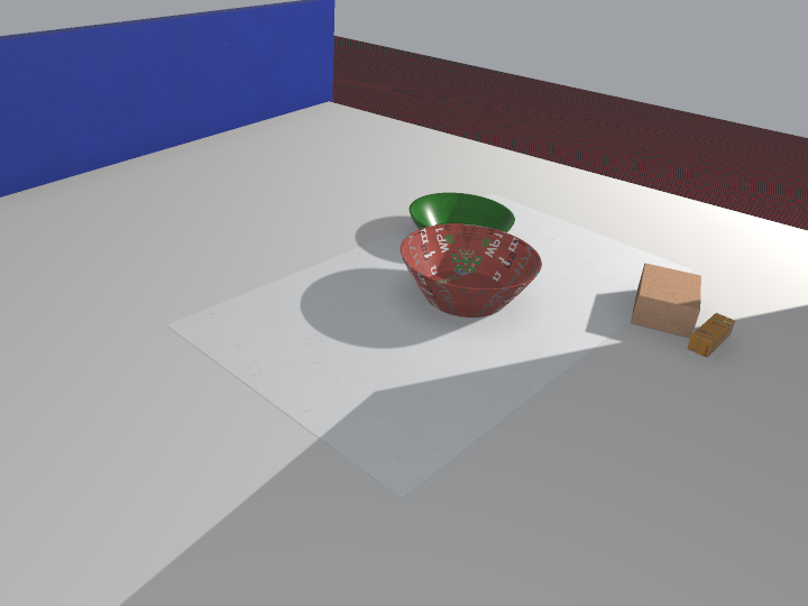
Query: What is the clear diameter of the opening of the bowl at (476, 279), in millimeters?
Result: 155
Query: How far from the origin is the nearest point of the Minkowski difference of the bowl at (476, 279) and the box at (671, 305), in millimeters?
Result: 109
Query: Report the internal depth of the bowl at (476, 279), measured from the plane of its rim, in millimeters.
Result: 48
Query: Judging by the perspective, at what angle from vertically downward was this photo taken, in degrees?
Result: 59
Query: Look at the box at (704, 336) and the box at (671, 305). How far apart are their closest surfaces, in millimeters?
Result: 6
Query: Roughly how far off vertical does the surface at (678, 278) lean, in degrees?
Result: 90
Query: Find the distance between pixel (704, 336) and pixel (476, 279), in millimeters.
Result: 255
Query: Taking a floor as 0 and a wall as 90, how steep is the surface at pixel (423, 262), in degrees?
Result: 58
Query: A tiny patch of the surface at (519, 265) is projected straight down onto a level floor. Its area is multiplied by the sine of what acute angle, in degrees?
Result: 31
